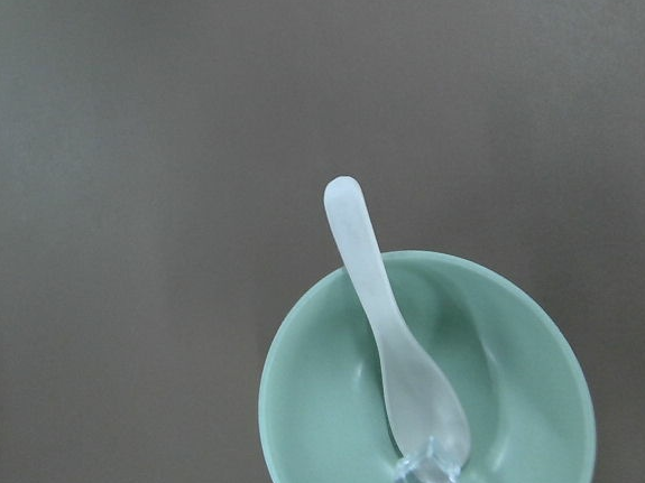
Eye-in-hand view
How far back from the lens is the spot at pixel (386, 173)? Report lengths in meters. Round it.
=> Roughly 0.28 m.
If you measured straight from the spot at pixel (66, 144) to the spot at pixel (458, 453) with a ruler, what would you get? Report lengths in meters. Round it.
=> Roughly 0.32 m.
Need the closer of the spot at pixel (458, 453) and the spot at pixel (137, 393) to the camera.
=> The spot at pixel (458, 453).
I'd like the distance from the camera to the spot at pixel (66, 144). Report lengths in meters. Round it.
=> Roughly 0.37 m.
Find out if the spot at pixel (569, 37) is farther than 0.54 m from the camera
(yes/no)
=> No.
Please tell me the depth of the spot at pixel (531, 48) as seen from the camera. Report lengths in meters. Round it.
=> Roughly 0.27 m.
